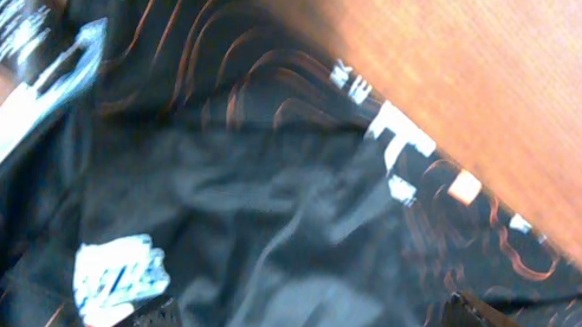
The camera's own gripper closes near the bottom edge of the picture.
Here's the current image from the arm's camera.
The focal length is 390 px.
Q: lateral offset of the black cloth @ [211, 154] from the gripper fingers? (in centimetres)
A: left by 5.0
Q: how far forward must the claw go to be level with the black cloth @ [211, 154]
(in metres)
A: 0.106
